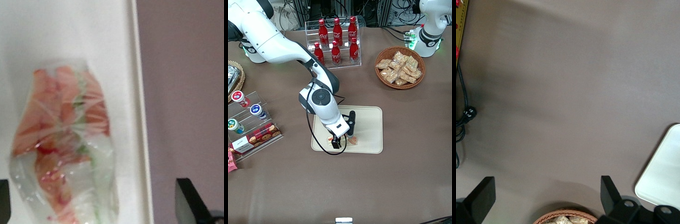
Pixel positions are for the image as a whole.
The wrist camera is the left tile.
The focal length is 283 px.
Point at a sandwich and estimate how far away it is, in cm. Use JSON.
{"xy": [64, 157], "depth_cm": 17.5}
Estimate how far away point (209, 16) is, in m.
0.26
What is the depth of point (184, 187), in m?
0.12
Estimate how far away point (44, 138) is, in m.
0.17
